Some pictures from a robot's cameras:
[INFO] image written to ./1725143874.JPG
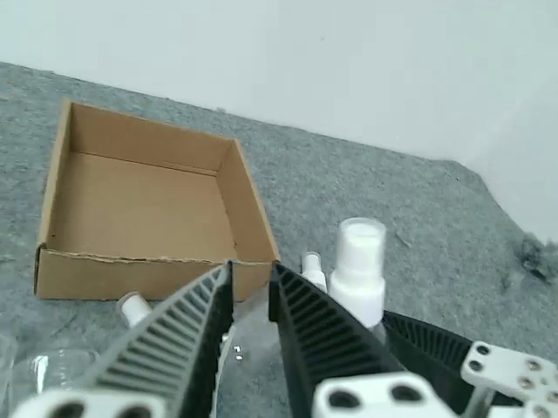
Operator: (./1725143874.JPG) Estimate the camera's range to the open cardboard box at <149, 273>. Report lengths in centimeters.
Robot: 27.1
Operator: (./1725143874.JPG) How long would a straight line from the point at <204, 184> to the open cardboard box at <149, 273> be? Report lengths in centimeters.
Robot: 14.6
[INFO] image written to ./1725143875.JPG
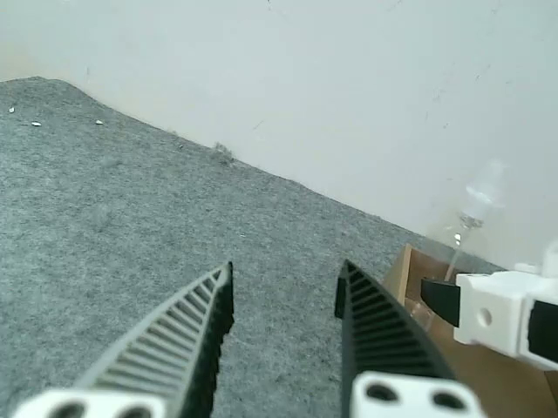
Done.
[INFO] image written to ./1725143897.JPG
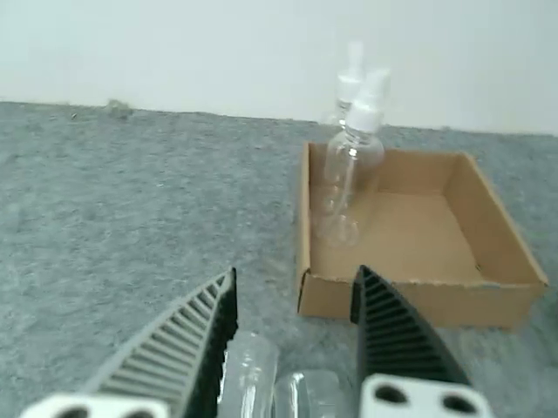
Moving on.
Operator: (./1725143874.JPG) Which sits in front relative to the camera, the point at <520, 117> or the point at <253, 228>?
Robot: point at <253, 228>
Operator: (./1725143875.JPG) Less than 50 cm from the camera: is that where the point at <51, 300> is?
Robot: yep
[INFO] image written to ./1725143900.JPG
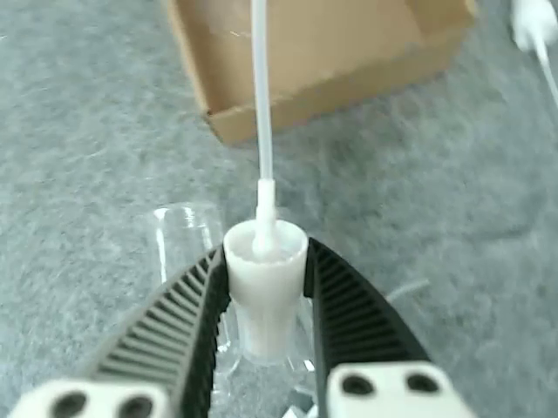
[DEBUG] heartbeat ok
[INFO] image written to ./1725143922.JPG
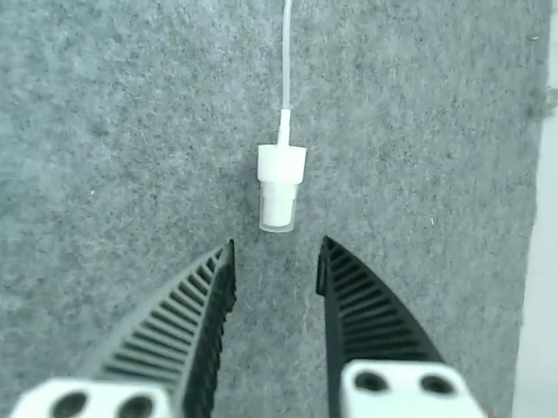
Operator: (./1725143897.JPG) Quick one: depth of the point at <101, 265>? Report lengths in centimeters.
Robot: 30.3
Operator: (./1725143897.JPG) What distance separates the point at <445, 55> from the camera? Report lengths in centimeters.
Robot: 44.2
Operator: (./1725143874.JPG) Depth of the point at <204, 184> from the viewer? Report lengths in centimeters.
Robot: 39.8
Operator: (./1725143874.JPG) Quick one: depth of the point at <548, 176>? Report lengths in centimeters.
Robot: 63.4
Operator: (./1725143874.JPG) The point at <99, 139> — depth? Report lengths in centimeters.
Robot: 35.7
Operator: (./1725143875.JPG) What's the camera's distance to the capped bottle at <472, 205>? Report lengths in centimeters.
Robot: 28.4
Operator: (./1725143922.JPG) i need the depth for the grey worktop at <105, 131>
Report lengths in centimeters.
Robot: 16.9
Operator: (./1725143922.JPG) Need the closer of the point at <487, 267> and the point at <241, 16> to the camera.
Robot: point at <241, 16>
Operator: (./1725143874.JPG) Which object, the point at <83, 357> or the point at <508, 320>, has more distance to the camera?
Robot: point at <508, 320>
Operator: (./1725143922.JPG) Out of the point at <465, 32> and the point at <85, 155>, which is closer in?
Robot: point at <85, 155>
